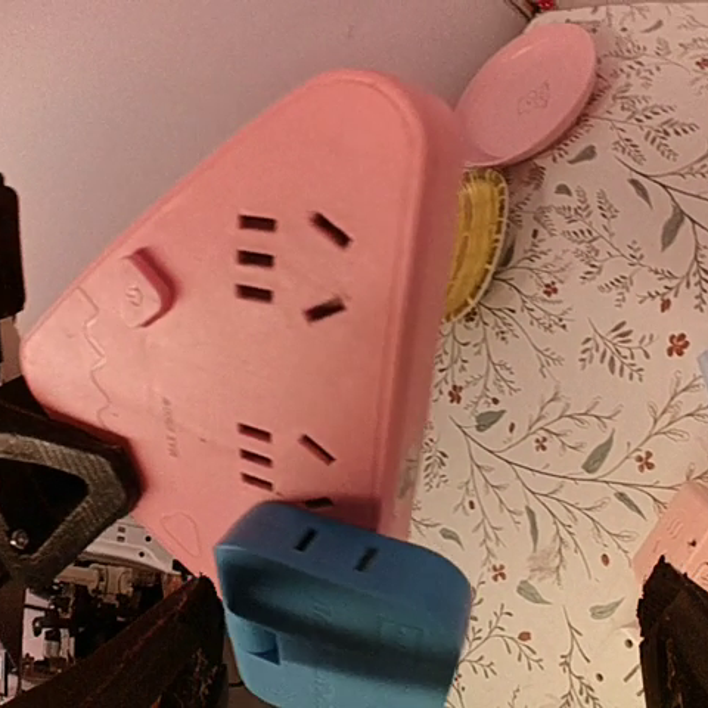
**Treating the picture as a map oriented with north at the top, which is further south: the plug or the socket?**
the plug

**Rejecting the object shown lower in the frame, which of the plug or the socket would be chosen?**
the socket

